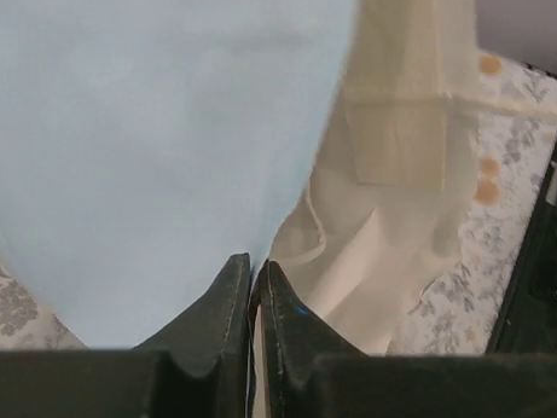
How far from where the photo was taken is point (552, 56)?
2.446 feet

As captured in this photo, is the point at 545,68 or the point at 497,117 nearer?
the point at 497,117

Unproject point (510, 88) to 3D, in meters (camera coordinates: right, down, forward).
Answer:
(0.343, -0.178, 0.710)

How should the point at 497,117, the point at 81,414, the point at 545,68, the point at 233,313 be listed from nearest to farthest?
the point at 81,414 → the point at 233,313 → the point at 497,117 → the point at 545,68

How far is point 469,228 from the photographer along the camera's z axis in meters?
0.62

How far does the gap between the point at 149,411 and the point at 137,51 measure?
239 mm

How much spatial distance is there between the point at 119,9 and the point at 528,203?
58.1 cm

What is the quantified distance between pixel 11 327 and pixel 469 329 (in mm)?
545

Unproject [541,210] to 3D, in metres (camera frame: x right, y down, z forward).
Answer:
(0.344, 0.003, 0.629)

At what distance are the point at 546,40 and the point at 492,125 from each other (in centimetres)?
17.8

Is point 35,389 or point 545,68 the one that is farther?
point 545,68

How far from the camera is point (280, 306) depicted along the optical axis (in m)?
0.10

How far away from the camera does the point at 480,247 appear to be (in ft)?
2.00

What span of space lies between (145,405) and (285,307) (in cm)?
7.0

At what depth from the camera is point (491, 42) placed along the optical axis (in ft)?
2.50

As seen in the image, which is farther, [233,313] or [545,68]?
[545,68]

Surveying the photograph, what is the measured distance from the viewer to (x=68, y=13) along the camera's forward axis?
24.2 centimetres

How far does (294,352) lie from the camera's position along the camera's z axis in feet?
0.25

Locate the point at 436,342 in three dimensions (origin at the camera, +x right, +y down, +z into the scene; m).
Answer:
(0.185, 0.157, 0.560)

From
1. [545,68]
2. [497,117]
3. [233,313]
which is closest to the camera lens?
[233,313]

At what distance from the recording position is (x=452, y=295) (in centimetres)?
58.3

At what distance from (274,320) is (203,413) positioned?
4.6 cm

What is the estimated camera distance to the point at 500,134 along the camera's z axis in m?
0.68
